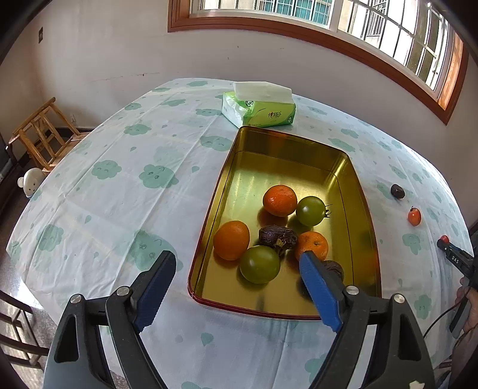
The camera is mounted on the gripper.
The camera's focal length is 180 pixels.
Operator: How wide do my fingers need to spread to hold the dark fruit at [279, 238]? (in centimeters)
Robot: 2.3 centimeters
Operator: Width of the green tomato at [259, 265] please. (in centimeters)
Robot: 3.7 centimeters
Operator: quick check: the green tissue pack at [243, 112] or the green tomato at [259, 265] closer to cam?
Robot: The green tomato
